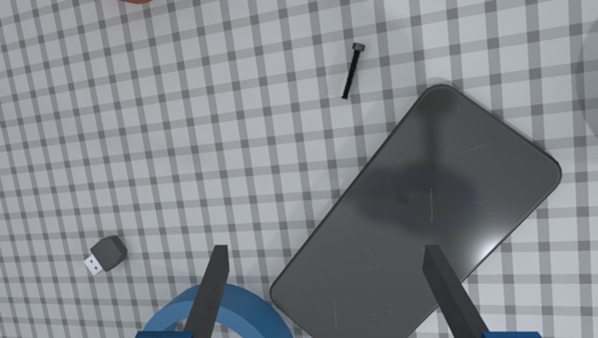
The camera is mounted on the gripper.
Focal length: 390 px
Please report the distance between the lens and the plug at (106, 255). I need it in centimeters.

24.9 cm

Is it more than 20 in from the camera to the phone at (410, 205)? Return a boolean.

False

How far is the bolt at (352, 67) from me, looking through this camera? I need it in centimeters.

19.1 cm

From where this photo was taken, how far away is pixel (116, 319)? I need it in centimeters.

26.6 cm

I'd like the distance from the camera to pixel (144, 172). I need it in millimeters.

241 mm

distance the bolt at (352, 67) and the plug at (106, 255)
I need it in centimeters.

19.1 cm

